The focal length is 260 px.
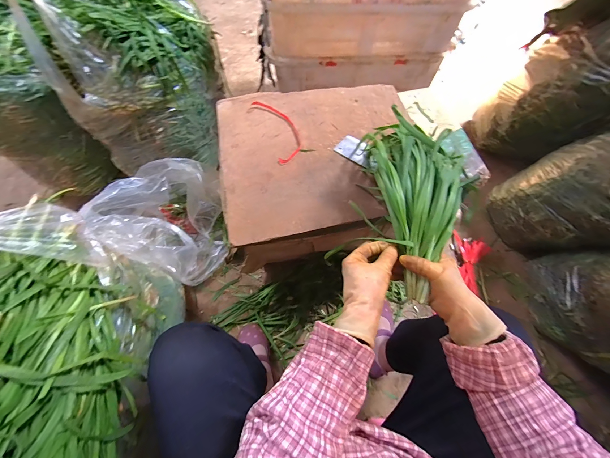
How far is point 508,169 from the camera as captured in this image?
1.046m

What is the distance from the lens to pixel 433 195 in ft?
1.340

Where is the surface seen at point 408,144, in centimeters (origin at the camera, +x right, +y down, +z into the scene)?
(17.9, -14.7, 45.5)

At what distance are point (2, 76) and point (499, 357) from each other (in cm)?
121.3

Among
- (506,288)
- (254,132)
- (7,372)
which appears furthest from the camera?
(506,288)

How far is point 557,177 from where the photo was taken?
2.466ft

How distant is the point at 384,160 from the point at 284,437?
1.325 feet

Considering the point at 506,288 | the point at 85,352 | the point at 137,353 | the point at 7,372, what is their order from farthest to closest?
the point at 506,288, the point at 137,353, the point at 85,352, the point at 7,372

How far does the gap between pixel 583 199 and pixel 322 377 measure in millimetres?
851

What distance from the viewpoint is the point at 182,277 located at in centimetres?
85.9

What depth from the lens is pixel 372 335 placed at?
0.347 m

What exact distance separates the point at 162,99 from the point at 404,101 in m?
0.673

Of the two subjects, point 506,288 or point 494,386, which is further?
point 506,288

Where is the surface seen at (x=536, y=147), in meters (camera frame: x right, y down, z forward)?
(0.817, -0.288, 0.924)

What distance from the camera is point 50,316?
1.216ft

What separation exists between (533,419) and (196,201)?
2.858ft

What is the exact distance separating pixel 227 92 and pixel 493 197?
3.570 ft

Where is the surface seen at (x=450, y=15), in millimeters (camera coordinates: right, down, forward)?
(441, -648, 796)

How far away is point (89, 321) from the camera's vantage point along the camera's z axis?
408mm

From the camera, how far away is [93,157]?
0.956m

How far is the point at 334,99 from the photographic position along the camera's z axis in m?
0.750

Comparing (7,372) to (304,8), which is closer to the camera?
(7,372)
